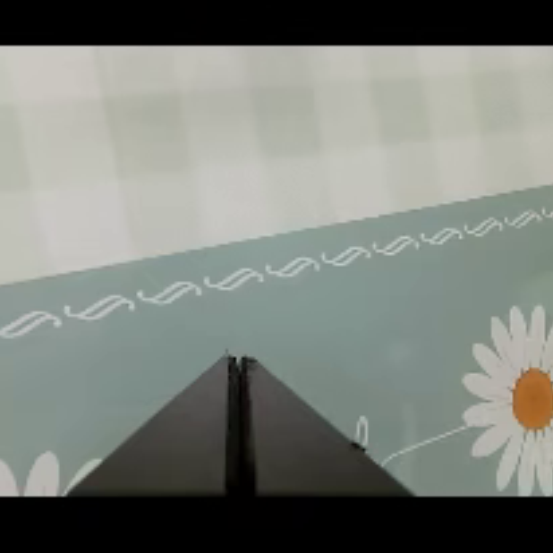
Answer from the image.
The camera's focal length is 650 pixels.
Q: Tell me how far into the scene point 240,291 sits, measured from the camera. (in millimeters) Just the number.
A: 324
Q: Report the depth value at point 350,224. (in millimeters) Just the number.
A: 357
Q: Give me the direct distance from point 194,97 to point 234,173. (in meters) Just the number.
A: 0.042
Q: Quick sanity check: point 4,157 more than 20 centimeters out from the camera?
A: Yes
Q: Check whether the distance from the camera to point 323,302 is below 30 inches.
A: Yes
